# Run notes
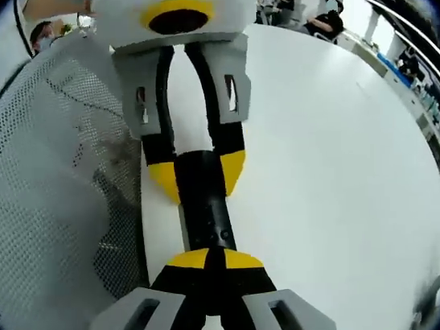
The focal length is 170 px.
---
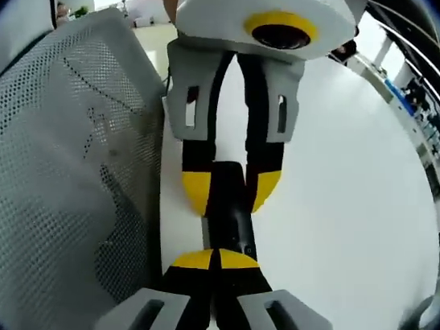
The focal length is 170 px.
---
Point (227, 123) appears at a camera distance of 21.3 cm.
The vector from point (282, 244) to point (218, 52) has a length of 16.8 cm.
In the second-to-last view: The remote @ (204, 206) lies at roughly 14.5 cm from the camera.
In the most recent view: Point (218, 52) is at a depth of 8.8 cm.
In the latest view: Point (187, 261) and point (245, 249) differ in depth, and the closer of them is point (187, 261).
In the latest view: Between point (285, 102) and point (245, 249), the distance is 12.4 cm.
